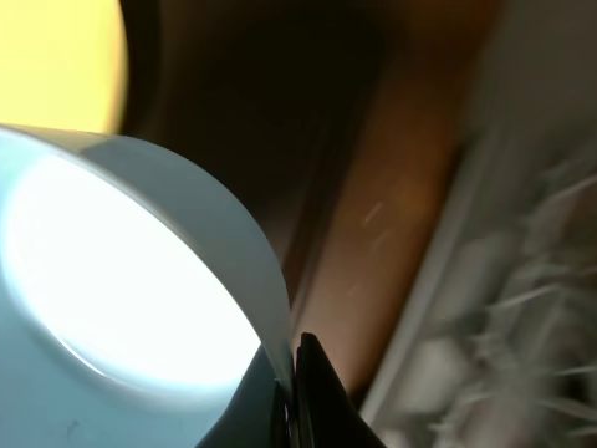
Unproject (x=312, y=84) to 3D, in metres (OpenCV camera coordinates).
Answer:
(0.006, -0.062, 0.179)

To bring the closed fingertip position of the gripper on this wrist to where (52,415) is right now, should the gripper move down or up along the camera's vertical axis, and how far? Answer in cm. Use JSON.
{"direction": "down", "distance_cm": 2.9}

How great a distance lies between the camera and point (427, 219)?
0.189 m

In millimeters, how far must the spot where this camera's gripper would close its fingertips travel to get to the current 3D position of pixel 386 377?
122

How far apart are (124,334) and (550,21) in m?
0.205

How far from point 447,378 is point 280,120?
147 millimetres

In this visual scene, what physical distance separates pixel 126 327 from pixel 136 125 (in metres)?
0.097

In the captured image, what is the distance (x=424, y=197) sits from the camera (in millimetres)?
188

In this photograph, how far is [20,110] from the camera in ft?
0.597

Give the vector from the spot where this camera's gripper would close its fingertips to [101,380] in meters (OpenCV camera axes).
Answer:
(-0.067, 0.022, 0.047)

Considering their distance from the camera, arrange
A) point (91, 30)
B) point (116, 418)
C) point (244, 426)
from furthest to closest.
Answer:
point (91, 30), point (116, 418), point (244, 426)

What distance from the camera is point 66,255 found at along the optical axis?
129 millimetres

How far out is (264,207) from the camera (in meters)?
0.191

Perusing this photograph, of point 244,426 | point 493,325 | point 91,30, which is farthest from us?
point 493,325

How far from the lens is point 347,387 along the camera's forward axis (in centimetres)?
20.6

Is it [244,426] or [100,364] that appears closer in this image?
[244,426]

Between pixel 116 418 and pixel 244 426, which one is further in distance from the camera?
pixel 116 418

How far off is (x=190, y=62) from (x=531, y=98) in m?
0.149

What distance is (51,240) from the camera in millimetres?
127

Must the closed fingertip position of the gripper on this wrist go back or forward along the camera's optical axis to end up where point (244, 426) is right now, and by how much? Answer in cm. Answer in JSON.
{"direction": "back", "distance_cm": 3.6}

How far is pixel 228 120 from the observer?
183 millimetres

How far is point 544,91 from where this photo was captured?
0.173 metres

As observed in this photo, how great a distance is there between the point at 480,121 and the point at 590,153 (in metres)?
0.047

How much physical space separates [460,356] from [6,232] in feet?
0.639

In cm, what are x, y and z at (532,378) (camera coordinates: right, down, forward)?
(11.0, 7.2, 19.2)

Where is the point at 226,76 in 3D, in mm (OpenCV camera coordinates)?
(-32, -66, 180)

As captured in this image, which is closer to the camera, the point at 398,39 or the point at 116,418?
the point at 116,418
